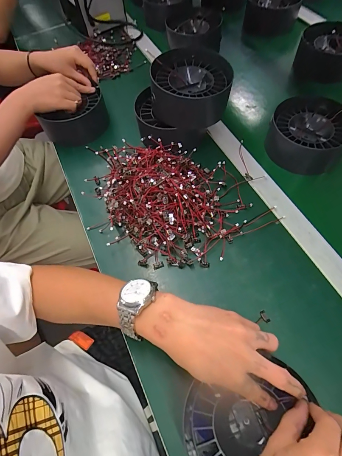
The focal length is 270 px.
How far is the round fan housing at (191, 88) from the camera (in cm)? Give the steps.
Opposite edges: (150, 84), (232, 84)
Real size ≈ 14.6 cm
Size in pixels = 232 − 150 = 82 px
Distance from the camera = focal length × real size / size in pixels = 270 × 14.6 / 82 = 48.1 cm
